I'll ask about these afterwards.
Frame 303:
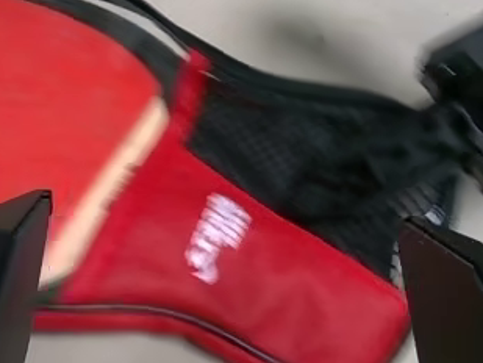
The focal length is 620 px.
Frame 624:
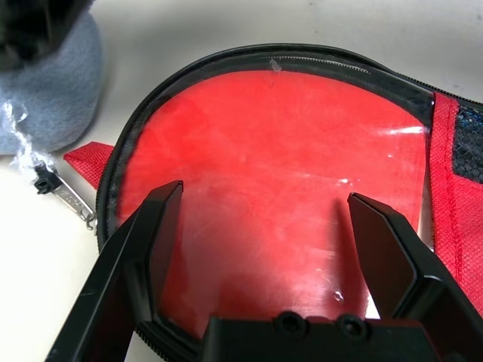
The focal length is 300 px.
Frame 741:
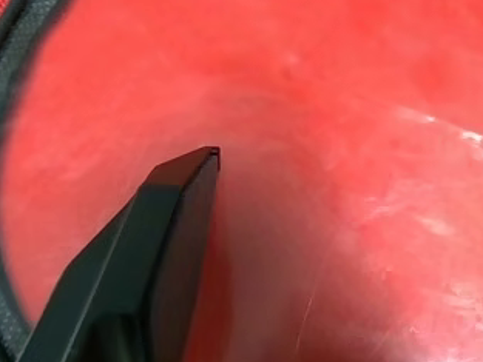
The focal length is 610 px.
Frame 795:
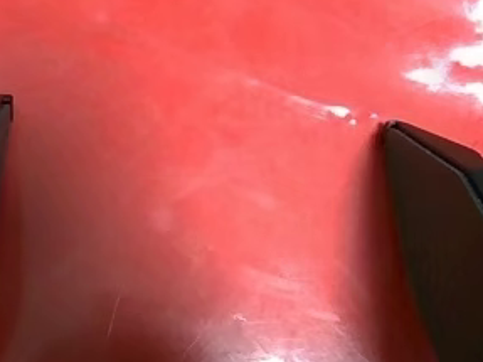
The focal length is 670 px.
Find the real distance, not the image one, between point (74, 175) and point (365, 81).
6.0 cm
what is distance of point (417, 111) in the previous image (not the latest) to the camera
12.8 cm
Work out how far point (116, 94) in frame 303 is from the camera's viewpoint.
28.3 cm
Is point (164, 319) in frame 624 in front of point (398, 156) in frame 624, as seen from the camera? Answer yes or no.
Yes
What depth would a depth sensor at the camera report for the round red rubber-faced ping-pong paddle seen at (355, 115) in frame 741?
12.9 cm
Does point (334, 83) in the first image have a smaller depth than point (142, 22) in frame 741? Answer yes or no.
No
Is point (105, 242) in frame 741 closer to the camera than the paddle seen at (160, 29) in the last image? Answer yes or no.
Yes
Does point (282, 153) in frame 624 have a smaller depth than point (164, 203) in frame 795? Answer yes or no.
No
